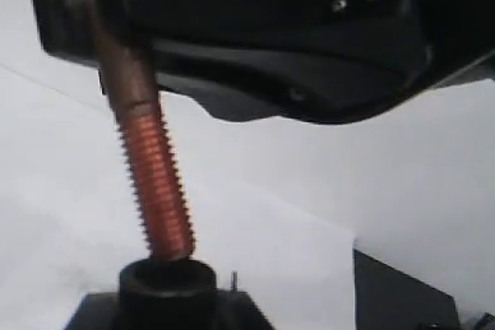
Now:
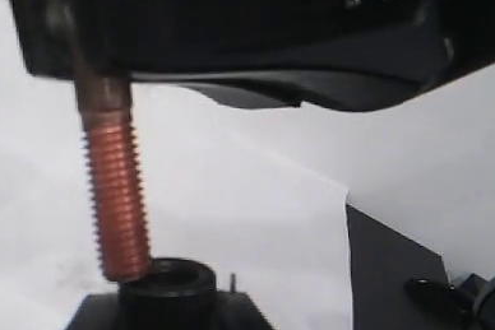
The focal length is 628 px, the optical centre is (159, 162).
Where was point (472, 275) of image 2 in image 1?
[486, 315]
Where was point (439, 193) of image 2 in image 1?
[446, 233]
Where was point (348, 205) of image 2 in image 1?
[356, 250]
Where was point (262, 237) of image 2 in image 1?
[264, 290]
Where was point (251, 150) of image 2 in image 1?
[256, 200]
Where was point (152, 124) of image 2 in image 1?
hidden
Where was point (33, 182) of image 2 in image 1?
[36, 251]
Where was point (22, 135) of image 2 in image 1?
[26, 205]
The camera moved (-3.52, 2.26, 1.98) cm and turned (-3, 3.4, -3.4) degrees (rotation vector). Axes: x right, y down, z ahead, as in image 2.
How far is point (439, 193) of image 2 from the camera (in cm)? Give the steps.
Same point in image 1: (446, 233)
Lens distortion: small
Corrected for the turn = (446, 233) rotated by (3, -3.4, 3.4) degrees = (397, 214)
Disparity in x = 397 - 439 = -42 px
Pixels from centre = 397 - 159 = 238 px
Depth = (focal length * move right - pixels from centre * move ahead) / disparity = (628 * (-3.52) - 238 * 1.98) / (-42) = (-2210.56 - 471.24) / (-42) = -2681.8 / (-42) = 63.9 cm
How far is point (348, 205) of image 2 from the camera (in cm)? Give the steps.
Same point in image 1: (356, 250)
Lens distortion: small
Corrected for the turn = (356, 250) rotated by (3, -3.4, 3.4) degrees = (310, 226)
Disparity in x = 310 - 348 = -38 px
Pixels from centre = 310 - 159 = 151 px
Depth = (focal length * move right - pixels from centre * move ahead) / disparity = (628 * (-3.52) - 151 * 1.98) / (-38) = (-2210.56 - 298.98) / (-38) = -2509.54 / (-38) = 66.0 cm
